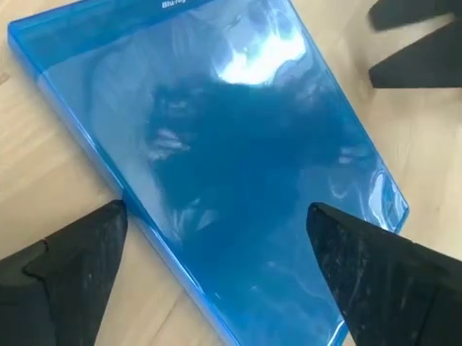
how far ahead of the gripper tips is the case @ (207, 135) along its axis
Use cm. 2.3
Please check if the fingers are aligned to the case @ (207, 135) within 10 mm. No.
